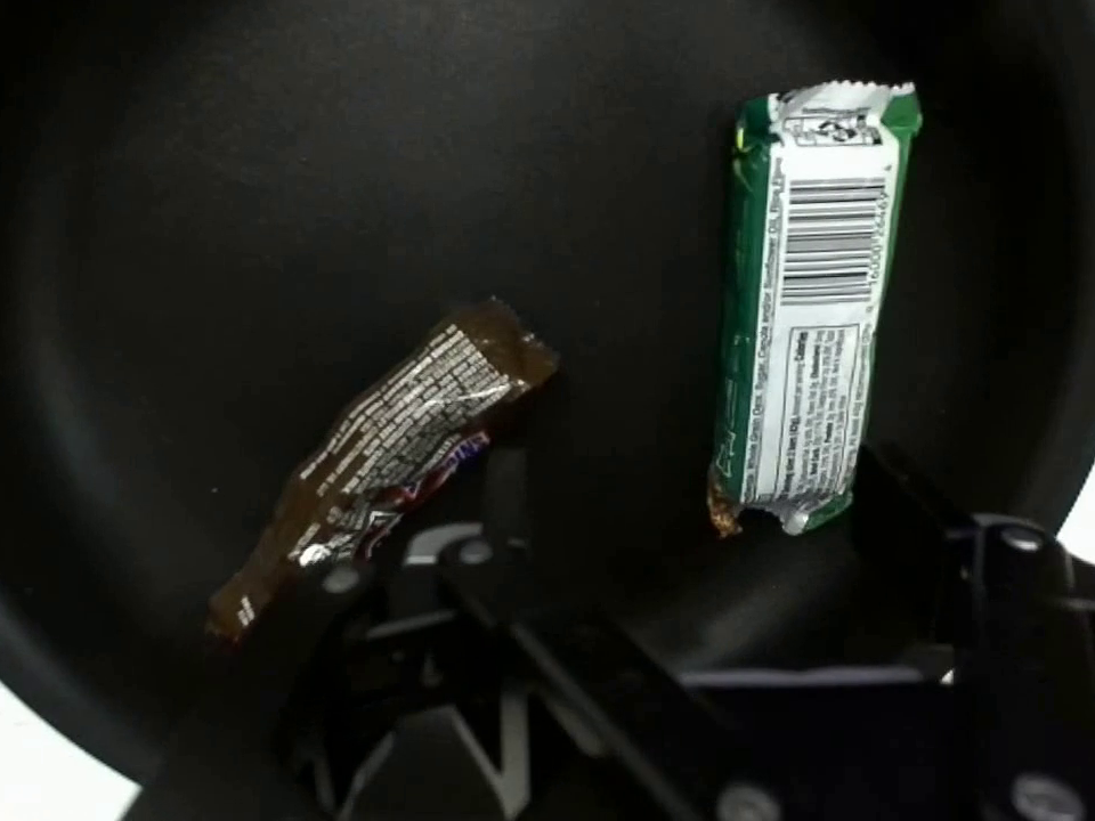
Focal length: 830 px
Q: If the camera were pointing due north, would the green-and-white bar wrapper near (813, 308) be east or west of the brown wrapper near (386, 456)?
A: east
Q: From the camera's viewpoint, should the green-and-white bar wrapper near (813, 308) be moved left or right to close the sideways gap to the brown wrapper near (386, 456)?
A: left
